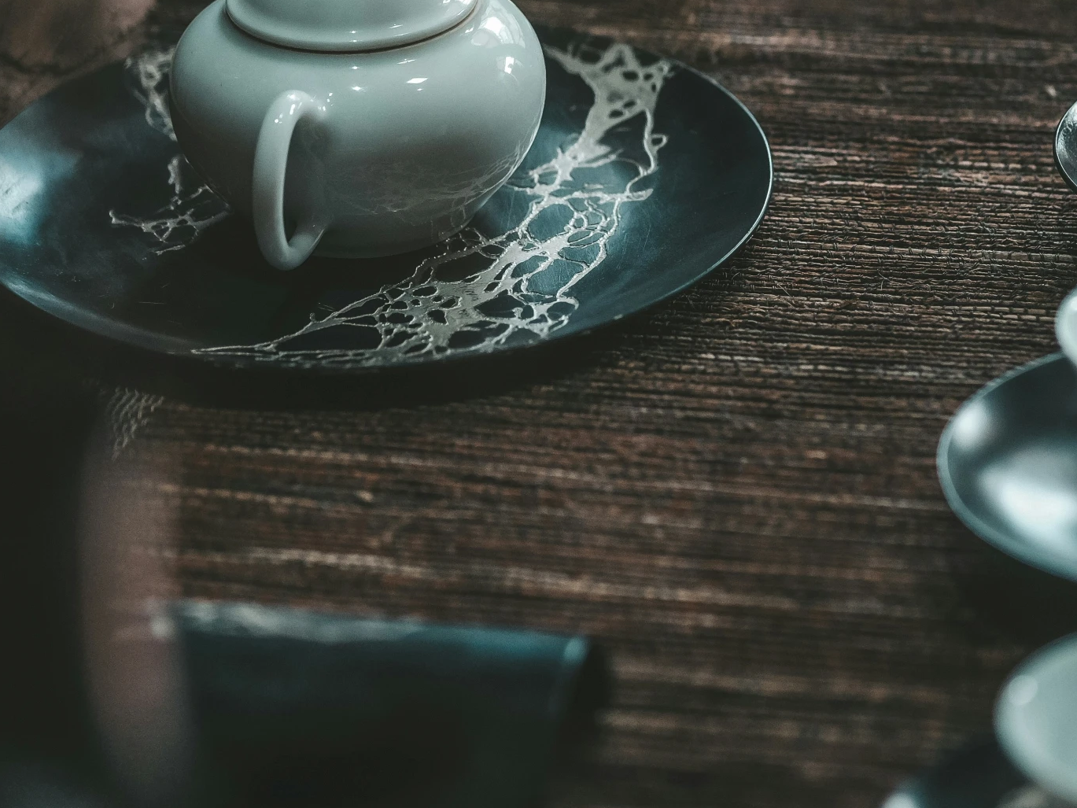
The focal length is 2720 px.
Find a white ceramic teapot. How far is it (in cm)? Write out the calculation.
Pixel: (359, 87)
Endpoints: (196, 169), (514, 6)
Size in pixels = √((514 - 196)² + (169 - 6)²) = 357 px
Physical size ≈ 8.3 cm
Distance from the camera = focal length · physical size / size in pixels = 2720 · 8.3 / 357 = 63.2 cm
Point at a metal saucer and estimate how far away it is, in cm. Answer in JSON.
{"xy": [445, 302], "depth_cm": 63.0}
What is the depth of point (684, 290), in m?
0.63
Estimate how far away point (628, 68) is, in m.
0.73
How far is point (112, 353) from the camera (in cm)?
62.4
